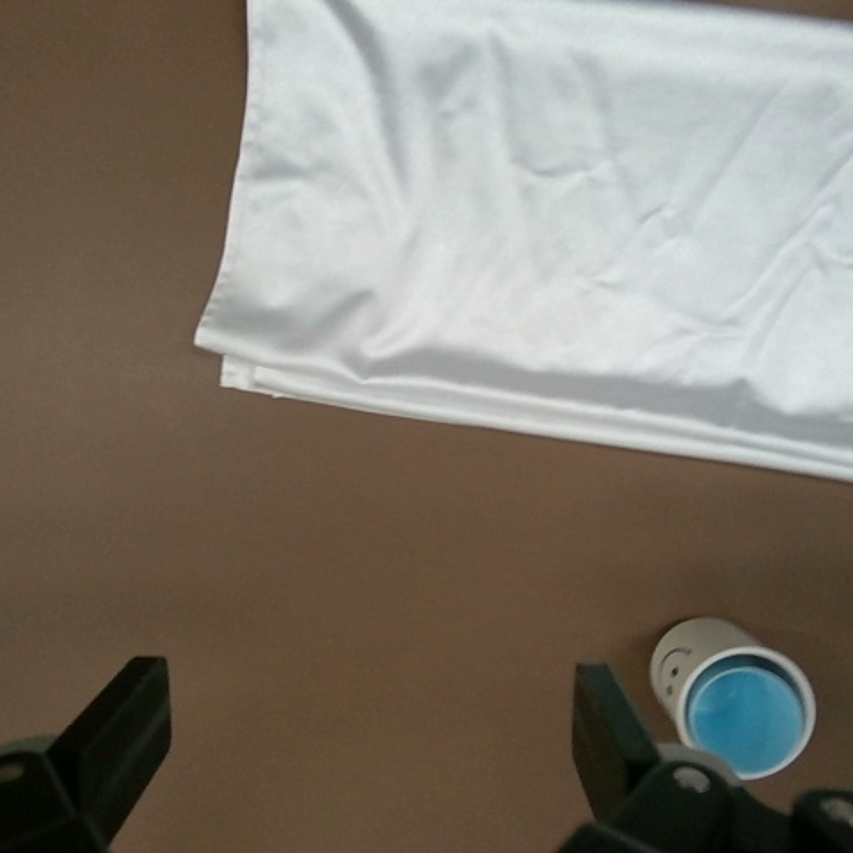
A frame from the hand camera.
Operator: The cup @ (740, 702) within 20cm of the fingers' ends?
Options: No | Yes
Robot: No
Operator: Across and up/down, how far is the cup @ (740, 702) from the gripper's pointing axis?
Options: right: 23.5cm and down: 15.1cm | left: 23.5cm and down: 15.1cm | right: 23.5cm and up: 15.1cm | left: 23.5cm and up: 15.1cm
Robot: right: 23.5cm and down: 15.1cm
